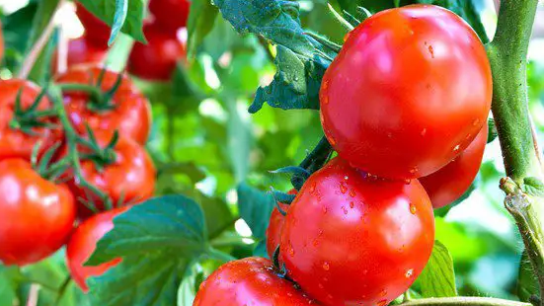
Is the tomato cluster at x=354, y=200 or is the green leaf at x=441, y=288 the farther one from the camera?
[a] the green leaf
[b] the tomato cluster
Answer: a
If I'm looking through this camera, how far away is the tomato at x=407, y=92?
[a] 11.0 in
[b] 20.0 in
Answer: b
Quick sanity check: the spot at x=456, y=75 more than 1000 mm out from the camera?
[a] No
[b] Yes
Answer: a
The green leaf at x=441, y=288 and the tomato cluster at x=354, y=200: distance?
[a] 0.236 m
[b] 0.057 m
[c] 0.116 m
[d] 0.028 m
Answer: c
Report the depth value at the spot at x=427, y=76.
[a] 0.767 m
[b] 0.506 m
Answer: b
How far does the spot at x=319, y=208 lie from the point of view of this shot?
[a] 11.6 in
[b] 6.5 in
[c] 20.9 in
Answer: c
